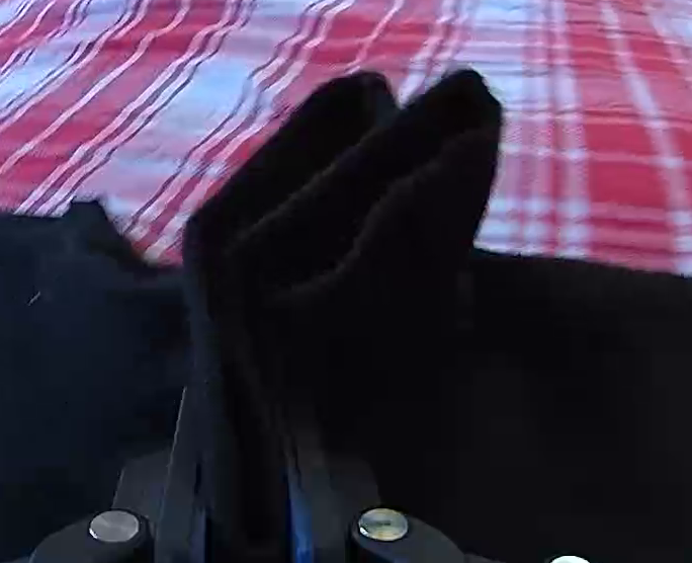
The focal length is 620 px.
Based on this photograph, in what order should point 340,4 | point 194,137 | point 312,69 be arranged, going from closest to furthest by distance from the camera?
point 194,137, point 312,69, point 340,4

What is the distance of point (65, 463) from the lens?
0.147 m

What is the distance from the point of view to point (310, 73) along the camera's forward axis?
359 millimetres

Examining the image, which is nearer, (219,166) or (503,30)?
(219,166)

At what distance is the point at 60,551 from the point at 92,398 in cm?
10.6

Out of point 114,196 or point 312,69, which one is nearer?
point 114,196

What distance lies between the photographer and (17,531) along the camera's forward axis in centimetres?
12.8

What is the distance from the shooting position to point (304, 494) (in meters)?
0.081

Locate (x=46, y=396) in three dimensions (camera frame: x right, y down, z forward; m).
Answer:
(-0.088, 0.036, 0.168)

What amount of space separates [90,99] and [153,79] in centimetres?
4.3

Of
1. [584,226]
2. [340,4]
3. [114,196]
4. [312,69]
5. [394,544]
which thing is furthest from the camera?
[340,4]

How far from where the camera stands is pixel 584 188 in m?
0.218

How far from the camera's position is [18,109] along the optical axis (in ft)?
1.179

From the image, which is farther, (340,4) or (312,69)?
(340,4)

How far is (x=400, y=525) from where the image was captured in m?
0.078

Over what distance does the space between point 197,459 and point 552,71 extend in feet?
1.011

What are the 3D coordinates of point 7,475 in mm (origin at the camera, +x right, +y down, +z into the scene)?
(-87, 53, 142)

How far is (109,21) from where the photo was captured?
1.504ft

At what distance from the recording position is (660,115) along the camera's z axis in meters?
0.262

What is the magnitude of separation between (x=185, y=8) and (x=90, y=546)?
0.473 meters

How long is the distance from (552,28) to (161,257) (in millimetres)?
308

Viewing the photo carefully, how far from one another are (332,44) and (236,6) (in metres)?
0.112

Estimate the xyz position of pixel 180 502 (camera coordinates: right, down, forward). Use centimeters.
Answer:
(-2.2, 3.1, 8.0)
